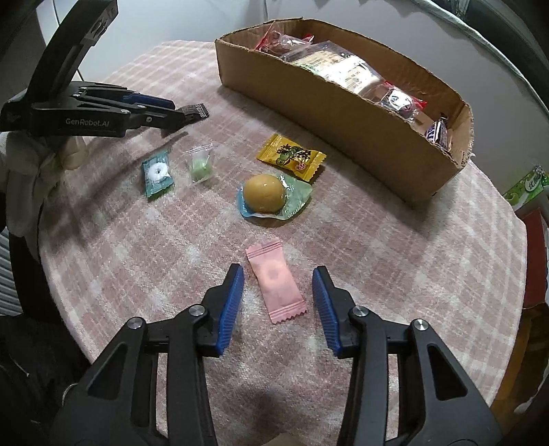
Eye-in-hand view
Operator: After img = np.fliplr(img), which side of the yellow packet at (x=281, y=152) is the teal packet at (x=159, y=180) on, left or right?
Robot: right
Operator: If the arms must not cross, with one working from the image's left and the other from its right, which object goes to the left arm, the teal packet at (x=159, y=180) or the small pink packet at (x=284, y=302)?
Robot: the teal packet
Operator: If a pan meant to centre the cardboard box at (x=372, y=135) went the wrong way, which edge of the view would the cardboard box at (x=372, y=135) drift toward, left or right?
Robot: right
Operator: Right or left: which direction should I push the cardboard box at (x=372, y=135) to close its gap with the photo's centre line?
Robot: left
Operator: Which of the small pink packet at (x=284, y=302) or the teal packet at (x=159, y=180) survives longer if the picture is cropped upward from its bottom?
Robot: the teal packet
